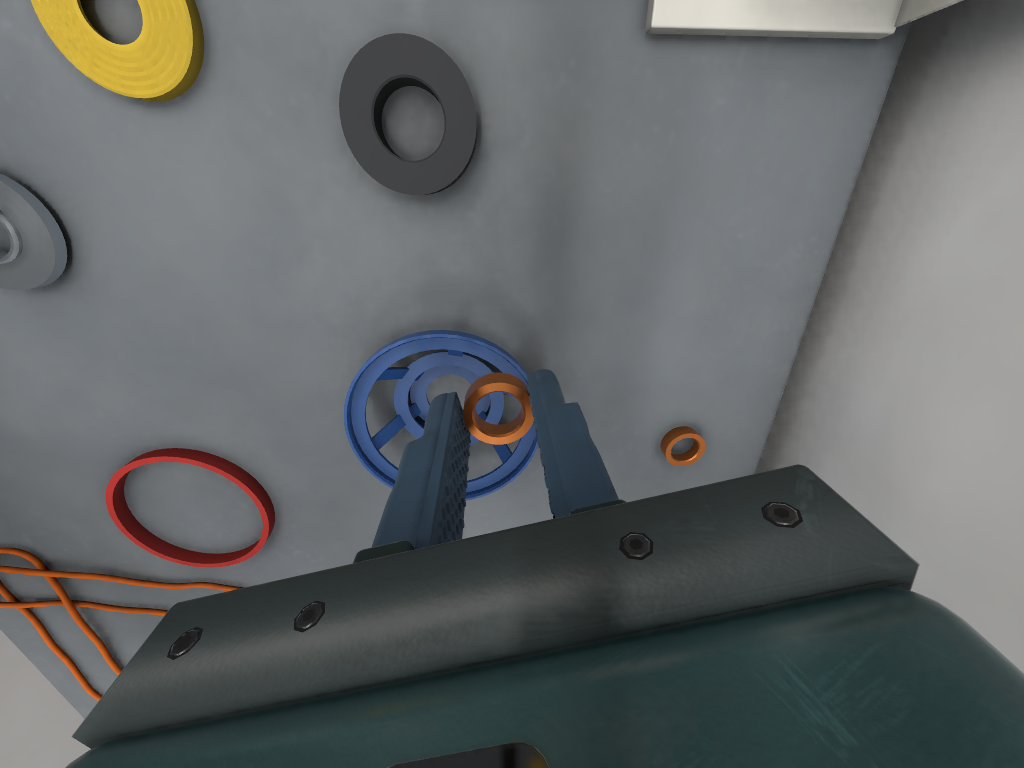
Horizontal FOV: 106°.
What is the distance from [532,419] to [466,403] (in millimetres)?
26

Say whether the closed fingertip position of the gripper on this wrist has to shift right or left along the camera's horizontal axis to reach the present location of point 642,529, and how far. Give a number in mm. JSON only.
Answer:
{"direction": "right", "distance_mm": 25}

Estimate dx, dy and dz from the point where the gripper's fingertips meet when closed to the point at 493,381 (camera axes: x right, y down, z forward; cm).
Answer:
(-0.1, -0.9, -1.0)

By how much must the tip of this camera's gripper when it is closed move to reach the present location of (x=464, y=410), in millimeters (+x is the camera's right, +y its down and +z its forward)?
(-12, 2, -6)

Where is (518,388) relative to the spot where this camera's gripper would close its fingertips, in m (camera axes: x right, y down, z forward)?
(0.008, -0.006, -0.009)

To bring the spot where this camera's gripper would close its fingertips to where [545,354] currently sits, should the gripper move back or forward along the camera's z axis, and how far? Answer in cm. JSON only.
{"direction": "forward", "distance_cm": 8.4}

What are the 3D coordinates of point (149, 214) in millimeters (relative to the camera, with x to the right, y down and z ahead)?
(-178, -83, 191)

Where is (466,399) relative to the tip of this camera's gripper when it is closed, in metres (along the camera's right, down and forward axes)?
(-0.011, -0.002, -0.007)

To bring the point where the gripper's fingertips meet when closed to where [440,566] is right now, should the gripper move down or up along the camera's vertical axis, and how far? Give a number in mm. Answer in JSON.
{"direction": "down", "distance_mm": 21}

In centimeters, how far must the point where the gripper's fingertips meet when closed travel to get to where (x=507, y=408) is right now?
9.9

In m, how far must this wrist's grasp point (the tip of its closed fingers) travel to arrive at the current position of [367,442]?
0.10

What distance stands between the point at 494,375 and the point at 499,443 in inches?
1.08

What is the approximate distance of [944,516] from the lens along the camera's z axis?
0.18m

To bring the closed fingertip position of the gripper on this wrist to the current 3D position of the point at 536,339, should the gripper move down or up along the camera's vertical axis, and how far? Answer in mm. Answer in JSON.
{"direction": "up", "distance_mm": 34}

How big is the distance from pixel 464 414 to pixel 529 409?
0.03 metres

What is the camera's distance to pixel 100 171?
0.18 m

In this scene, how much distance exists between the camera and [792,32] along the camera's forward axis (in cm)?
17.0

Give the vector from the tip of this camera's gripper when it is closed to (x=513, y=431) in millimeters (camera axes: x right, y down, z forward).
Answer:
(6, 11, -1)

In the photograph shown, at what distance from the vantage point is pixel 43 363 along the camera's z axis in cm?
22.0

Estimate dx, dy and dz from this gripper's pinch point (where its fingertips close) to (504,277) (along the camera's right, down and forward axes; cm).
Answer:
(0.2, -6.7, 6.2)
